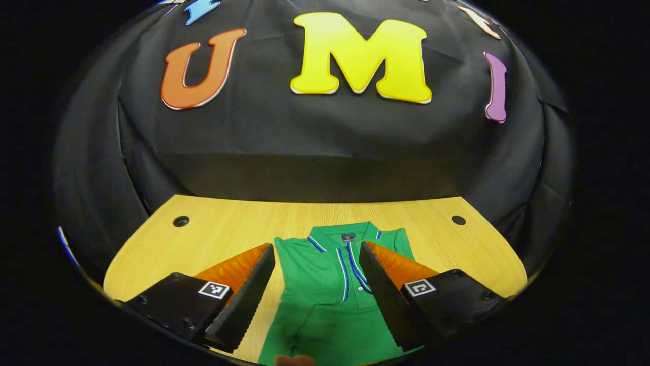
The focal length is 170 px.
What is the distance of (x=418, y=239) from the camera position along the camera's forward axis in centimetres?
38.2

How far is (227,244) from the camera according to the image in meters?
0.335

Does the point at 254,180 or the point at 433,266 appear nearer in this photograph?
the point at 433,266

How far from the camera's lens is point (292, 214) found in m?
0.458

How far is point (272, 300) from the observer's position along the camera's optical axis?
8.86 inches

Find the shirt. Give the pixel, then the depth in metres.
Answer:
(325,284), 0.258 metres

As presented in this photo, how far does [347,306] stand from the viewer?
0.701 feet

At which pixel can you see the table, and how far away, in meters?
[213,229], 0.372 meters

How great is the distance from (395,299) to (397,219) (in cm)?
43.3

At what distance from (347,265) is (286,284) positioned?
0.132 meters

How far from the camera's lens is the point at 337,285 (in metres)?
0.255

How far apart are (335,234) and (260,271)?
0.991 feet

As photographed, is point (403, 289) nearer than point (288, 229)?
Yes

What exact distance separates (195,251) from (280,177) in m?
0.334

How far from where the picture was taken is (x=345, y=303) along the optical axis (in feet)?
0.718

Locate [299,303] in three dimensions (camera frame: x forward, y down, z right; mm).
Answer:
(219, 247, -46)

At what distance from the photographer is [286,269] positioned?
0.940 feet

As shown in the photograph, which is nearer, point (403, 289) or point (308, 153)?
point (403, 289)

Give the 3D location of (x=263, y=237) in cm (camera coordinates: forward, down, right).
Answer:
(37.4, 15.1, -15.7)
